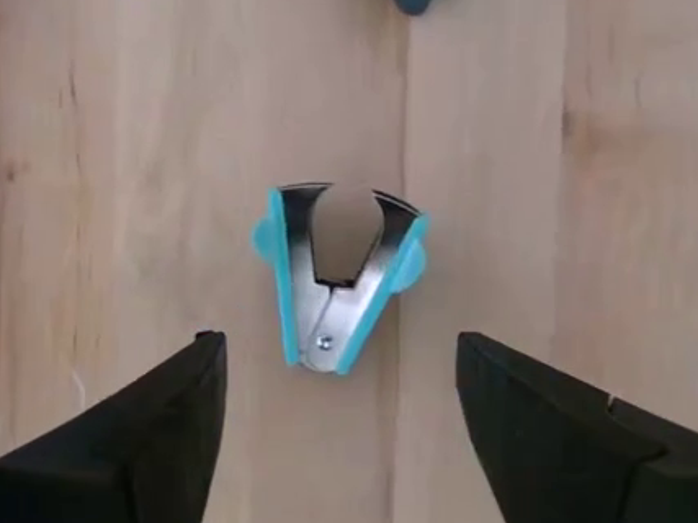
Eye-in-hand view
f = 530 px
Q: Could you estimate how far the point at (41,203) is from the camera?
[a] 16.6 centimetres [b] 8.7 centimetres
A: a
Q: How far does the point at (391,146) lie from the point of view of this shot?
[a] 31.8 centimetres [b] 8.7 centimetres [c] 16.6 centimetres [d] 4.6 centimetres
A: c
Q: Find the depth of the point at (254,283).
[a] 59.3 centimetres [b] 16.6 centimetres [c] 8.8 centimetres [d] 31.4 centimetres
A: b
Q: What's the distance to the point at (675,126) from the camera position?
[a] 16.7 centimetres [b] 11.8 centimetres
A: a
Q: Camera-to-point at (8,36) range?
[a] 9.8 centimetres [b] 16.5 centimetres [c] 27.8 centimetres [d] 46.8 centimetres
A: b
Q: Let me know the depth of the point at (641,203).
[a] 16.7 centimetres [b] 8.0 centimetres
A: a
